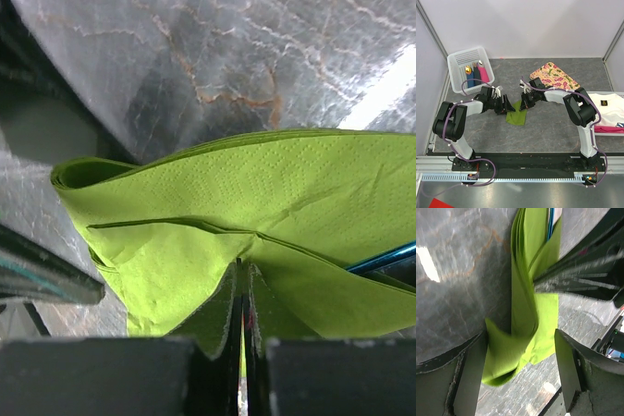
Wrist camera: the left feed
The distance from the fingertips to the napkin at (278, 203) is 3.5 centimeters.
